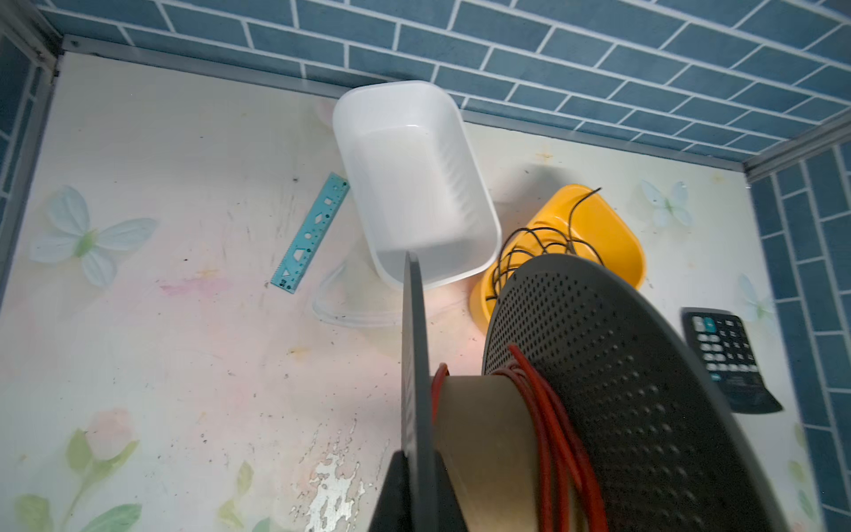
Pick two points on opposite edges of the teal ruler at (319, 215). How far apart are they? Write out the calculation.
Actual span ≈ 15.8 cm
Edge pixels: (281, 287), (340, 177)
Span in pixels = √((340 - 281)² + (287 - 177)²) = 125 px
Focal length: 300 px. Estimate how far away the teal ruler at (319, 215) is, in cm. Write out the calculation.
Depth = focal length × actual span / span in pixels = 300 × 15.8 / 125 = 37.9 cm
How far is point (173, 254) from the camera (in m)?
0.347
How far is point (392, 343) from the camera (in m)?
0.380
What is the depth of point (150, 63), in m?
0.390
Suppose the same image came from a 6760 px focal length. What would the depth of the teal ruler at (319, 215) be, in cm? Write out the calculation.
Depth = focal length × actual span / span in pixels = 6760 × 15.8 / 125 = 854.5 cm
